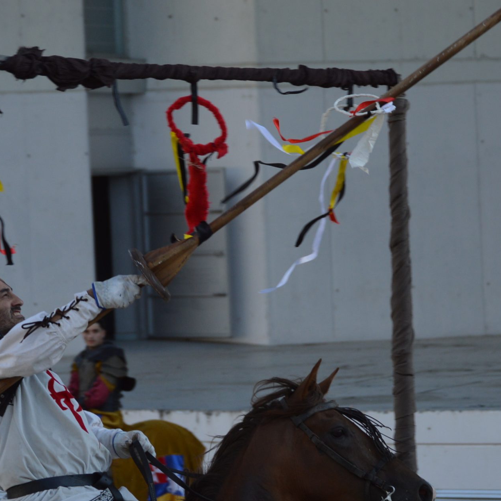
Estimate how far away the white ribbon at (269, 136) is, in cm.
903.9
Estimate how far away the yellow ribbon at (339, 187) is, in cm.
989.1
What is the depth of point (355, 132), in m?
9.31
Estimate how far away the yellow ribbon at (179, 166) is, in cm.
905.5
